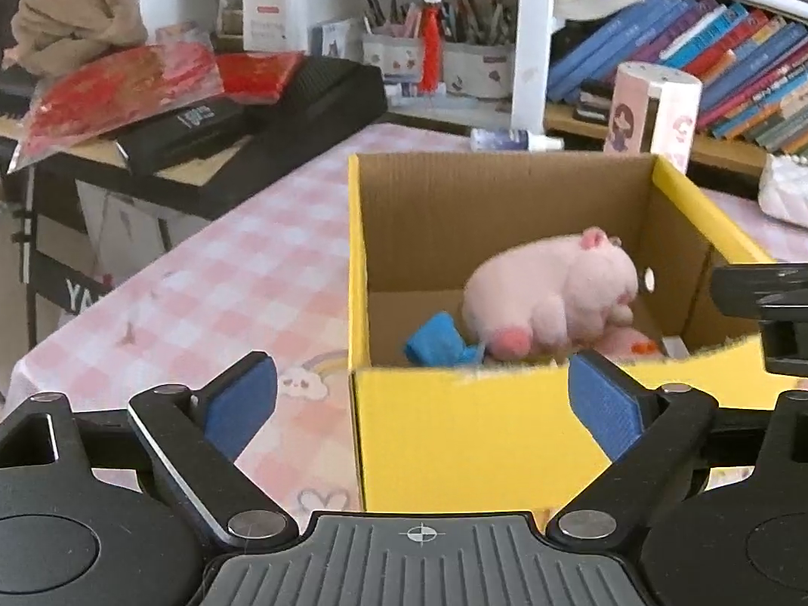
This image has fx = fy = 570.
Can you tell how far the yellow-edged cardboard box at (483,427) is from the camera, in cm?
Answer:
about 21.9 centimetres
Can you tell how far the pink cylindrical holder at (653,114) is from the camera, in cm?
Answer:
about 45.2 centimetres
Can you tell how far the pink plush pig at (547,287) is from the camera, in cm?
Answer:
about 31.2 centimetres
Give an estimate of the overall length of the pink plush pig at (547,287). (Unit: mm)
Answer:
about 104 millimetres
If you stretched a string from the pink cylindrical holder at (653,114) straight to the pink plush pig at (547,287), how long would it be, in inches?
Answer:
about 9.1 inches
